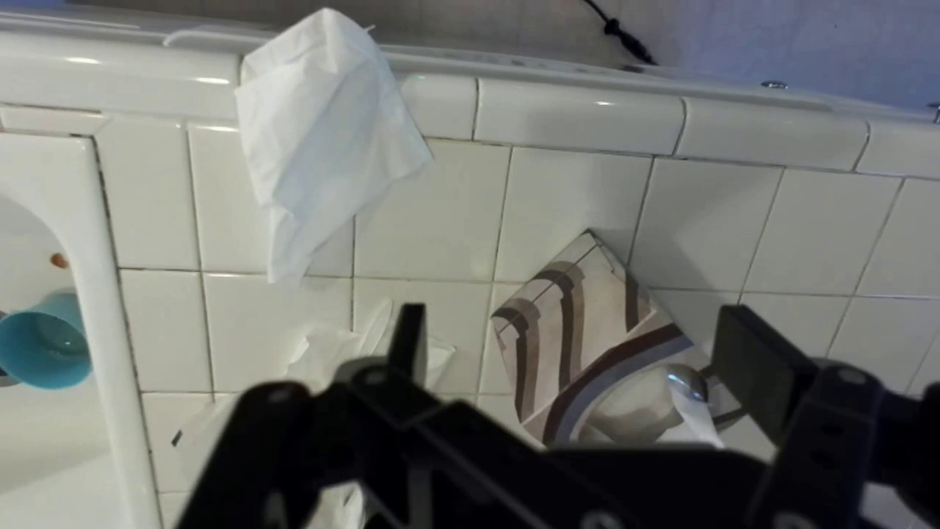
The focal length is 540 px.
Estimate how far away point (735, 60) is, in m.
1.311
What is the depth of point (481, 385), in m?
0.482
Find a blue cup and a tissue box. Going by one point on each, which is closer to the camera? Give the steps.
Blue cup: pixel (44, 344), depth: about 60.3 cm
Tissue box: pixel (585, 333), depth: about 34.3 cm
Depths: 34.3 < 60.3
Closer to the camera: tissue box
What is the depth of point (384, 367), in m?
0.119
